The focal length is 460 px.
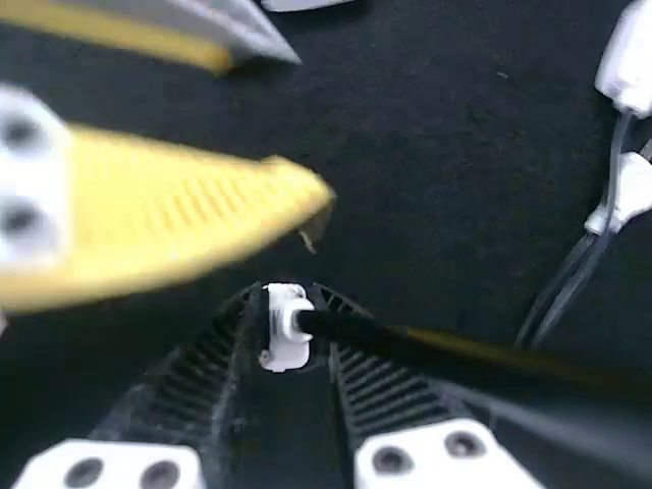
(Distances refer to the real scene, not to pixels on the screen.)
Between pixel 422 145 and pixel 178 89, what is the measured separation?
4.17 inches

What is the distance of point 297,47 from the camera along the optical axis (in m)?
0.201

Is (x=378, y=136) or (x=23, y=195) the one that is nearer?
(x=23, y=195)

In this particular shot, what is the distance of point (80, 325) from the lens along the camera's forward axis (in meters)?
0.177

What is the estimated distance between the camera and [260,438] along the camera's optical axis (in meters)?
0.180

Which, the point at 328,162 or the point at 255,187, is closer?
the point at 255,187

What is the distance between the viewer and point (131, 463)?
7.2 cm

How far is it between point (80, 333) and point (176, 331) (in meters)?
0.035

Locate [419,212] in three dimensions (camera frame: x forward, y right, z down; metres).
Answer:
(0.199, 0.042, -0.011)

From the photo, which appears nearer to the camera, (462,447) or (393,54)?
(462,447)

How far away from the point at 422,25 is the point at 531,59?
53 millimetres

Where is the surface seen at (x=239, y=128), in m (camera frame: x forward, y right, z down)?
(0.194, -0.034, -0.046)

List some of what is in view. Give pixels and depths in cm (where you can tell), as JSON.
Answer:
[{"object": "small white two-prong plug", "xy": [283, 334], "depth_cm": 11.9}, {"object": "black cord", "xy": [438, 351]}]

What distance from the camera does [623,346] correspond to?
0.664 feet

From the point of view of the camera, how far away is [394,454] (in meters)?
0.077

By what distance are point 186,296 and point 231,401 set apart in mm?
101

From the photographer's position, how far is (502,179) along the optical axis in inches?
8.07

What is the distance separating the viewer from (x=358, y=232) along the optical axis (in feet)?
0.638
